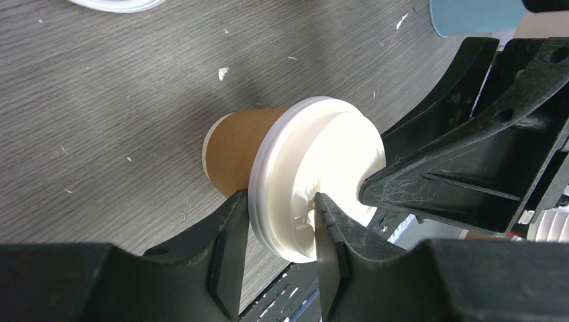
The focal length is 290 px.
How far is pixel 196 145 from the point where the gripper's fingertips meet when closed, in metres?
0.08

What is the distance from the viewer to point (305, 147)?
12.4 centimetres

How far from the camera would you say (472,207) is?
0.17 m

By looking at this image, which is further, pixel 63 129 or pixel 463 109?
pixel 463 109

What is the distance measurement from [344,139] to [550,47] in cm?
10.2

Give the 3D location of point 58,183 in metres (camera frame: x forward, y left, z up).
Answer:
(0.154, 0.122, -0.011)

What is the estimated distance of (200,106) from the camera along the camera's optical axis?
0.20 m

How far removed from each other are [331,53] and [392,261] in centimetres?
24.9

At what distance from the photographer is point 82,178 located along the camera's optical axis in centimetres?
16.1

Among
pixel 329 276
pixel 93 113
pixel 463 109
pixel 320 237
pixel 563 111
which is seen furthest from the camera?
pixel 463 109

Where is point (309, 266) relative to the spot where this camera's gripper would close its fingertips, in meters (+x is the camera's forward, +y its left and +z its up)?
(0.162, -0.030, -0.094)

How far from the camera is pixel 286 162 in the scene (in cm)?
12.4

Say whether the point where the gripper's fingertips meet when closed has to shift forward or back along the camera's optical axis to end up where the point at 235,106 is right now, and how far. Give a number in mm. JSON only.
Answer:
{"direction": "forward", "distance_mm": 63}

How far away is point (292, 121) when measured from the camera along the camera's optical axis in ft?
0.42

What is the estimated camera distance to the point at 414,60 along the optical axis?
35.8 cm

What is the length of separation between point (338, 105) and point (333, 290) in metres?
0.09

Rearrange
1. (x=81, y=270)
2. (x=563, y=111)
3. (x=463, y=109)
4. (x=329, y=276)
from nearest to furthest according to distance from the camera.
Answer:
(x=81, y=270), (x=329, y=276), (x=563, y=111), (x=463, y=109)

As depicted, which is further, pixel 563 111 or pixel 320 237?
pixel 563 111

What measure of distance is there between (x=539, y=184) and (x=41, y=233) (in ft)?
0.88

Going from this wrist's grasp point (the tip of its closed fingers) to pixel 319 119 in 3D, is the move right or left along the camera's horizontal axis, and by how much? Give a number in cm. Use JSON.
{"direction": "right", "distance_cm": 1.8}

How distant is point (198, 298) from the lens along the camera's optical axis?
0.06 metres

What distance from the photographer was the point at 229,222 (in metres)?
0.10

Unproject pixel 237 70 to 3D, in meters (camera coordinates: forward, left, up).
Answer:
(0.208, 0.033, 0.066)

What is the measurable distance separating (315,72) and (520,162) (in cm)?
16.4

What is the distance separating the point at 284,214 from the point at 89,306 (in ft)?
0.31

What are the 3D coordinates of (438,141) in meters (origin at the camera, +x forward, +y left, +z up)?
(0.154, -0.082, 0.011)

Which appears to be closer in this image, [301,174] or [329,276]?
[329,276]
